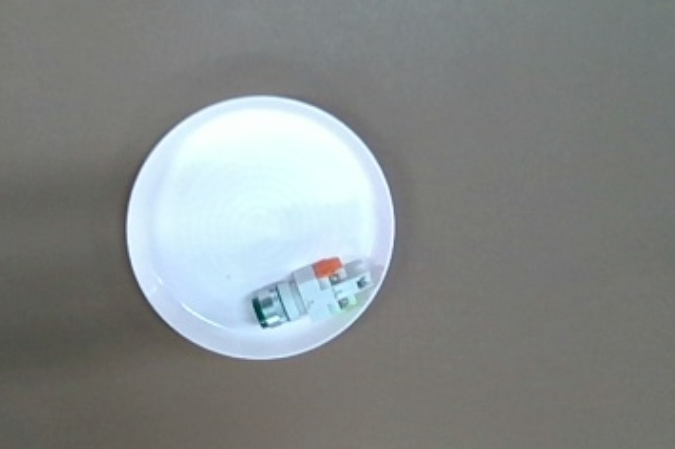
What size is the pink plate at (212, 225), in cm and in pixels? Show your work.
True size ≈ 18.6 cm
Edges: (126, 229), (394, 229)
Size in pixels = 394 - 126 = 268 px
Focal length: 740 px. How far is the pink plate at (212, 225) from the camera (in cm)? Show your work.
Depth = focal length * true size / size in pixels = 740 * 18.6 / 268 = 51.4 cm
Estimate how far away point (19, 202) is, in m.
0.52
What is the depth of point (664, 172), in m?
0.51
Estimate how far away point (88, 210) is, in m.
0.52
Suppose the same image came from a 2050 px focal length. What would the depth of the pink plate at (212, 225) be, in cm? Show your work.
Depth = focal length * true size / size in pixels = 2050 * 18.6 / 268 = 142.3 cm
